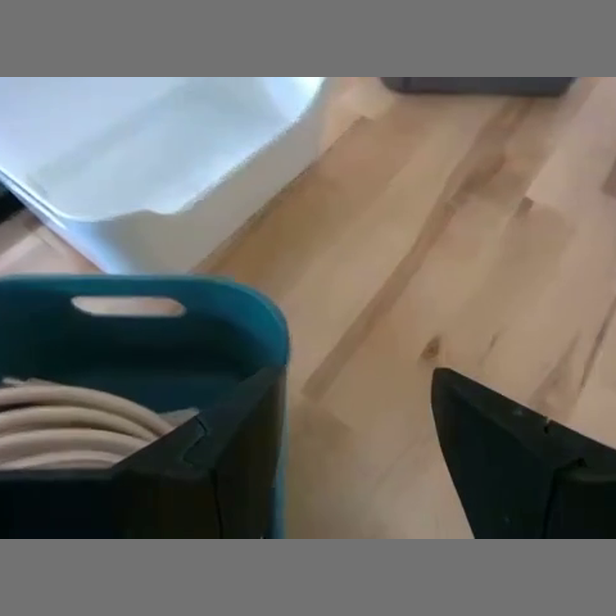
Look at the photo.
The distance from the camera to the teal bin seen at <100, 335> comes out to 205 mm.
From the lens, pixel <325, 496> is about 209 mm away.
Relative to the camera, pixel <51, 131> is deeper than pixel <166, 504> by 230 mm.
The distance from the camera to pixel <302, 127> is 270 mm.
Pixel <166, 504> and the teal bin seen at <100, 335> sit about 182 mm from each other.
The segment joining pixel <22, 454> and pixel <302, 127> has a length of 230 mm.
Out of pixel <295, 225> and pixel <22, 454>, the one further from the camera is pixel <295, 225>.
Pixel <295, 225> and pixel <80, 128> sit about 162 mm from each other.
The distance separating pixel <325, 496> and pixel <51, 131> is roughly 282 mm.
